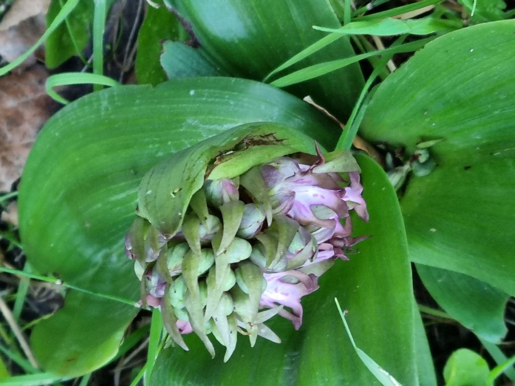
Input: How distant is the broad green leaf at (109,183) from the grass blade at (341,63), in cm? Roughly is fine.
Output: 8
